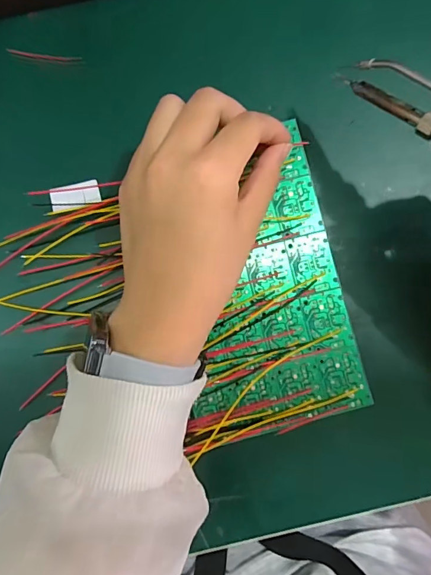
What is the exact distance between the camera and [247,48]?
0.29m

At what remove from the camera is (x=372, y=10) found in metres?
0.28

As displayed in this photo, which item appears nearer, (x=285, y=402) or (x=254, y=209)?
(x=254, y=209)

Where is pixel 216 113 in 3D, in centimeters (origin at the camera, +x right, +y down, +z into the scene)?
(0.1, -8.5, 20.0)

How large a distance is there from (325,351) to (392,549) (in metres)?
0.21

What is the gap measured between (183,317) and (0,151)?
0.17 metres

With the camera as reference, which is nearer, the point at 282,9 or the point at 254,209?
the point at 254,209

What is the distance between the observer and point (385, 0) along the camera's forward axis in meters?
0.28

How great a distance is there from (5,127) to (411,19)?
282mm

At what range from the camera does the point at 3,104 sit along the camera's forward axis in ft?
0.87

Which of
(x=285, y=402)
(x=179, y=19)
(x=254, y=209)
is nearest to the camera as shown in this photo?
(x=254, y=209)

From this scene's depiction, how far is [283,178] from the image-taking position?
0.25 m

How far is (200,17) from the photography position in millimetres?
278

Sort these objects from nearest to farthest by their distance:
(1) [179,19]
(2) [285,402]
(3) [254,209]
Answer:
(3) [254,209] → (2) [285,402] → (1) [179,19]

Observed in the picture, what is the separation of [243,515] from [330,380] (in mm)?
99

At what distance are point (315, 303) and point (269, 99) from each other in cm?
13.7

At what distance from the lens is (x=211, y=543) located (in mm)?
259

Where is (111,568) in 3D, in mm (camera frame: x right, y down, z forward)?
(-47, 126, 197)

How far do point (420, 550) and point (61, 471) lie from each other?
308mm

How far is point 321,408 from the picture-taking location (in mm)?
251

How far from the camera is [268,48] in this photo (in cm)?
28.6

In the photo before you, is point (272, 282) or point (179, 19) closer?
point (272, 282)

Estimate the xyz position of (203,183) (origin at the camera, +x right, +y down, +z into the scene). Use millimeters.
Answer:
(-5, -46, 182)
